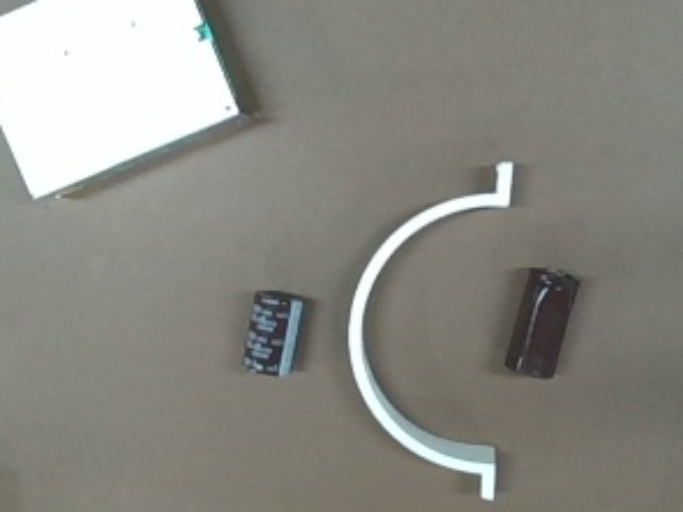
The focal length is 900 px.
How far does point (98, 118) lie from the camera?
20.06 inches

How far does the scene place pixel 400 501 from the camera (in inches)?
21.85

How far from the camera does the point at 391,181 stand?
1.762 feet

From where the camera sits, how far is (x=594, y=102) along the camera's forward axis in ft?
1.71

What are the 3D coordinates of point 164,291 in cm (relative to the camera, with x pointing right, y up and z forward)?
(-10.8, -2.3, 55.5)

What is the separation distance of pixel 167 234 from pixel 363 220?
120mm

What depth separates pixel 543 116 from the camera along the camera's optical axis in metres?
0.53

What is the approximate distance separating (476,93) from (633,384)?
0.20m

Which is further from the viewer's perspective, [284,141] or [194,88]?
[284,141]

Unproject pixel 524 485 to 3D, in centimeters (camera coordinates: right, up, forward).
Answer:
(11.5, -14.3, 54.7)

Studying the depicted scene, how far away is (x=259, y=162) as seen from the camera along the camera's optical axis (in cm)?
54.3

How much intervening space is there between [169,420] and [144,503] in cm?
5.9

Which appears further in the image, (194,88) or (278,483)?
(278,483)

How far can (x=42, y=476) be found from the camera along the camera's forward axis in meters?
0.57

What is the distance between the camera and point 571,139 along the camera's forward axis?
52.6cm

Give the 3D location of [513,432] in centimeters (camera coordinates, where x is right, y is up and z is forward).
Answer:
(10.6, -10.9, 54.5)

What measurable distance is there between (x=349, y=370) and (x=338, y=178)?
11.7cm

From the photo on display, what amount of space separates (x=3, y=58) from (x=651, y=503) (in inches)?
18.29

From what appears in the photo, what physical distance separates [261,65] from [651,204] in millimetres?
244

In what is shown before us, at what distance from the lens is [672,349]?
0.53 metres
